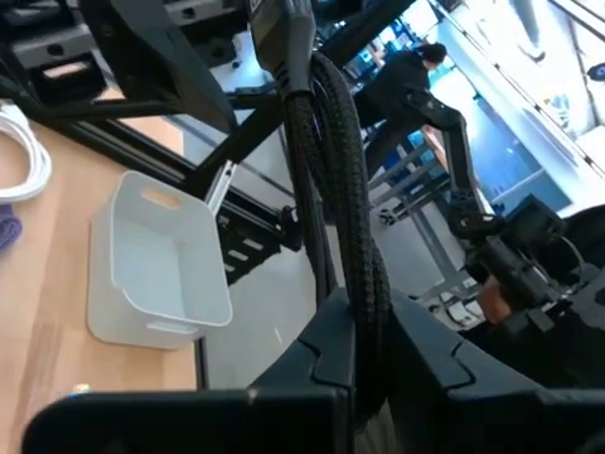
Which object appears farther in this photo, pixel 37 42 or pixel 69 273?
pixel 69 273

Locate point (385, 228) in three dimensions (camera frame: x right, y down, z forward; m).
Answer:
(0.824, 0.020, 4.026)

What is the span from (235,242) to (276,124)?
272mm

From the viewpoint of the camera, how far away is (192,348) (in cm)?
52.9

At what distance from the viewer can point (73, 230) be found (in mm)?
497

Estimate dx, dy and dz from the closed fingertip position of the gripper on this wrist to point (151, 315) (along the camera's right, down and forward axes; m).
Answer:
(-0.167, 0.069, 0.307)

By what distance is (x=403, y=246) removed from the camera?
4.049 metres

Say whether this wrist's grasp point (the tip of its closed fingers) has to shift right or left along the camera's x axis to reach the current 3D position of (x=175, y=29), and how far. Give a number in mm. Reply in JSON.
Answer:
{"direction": "left", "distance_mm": 69}

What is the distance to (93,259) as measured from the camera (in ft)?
1.568

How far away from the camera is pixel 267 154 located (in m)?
3.448

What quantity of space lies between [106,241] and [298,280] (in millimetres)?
2097

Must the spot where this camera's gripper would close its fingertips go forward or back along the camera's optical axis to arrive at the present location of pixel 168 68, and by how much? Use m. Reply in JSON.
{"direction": "forward", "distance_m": 0.065}

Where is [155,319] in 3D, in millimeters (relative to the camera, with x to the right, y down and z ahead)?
(-150, 95, 425)

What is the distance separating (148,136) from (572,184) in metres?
4.528

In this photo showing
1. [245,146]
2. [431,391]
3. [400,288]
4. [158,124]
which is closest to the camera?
[431,391]

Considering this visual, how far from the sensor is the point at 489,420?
44 millimetres

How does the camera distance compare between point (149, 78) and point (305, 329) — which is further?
point (149, 78)

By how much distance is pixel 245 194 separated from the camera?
0.803 m

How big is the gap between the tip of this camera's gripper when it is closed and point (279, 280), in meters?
2.282

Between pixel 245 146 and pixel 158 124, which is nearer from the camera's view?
pixel 245 146

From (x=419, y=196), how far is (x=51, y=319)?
397.1 centimetres

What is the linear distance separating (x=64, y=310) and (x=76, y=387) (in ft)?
0.267

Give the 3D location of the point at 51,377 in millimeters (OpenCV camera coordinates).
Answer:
(-232, 140, 386)

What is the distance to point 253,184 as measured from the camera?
9.690 ft

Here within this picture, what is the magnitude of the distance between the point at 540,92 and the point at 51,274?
5.109 m

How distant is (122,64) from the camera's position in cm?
18.6

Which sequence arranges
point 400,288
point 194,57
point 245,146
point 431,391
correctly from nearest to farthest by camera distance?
point 431,391, point 194,57, point 245,146, point 400,288
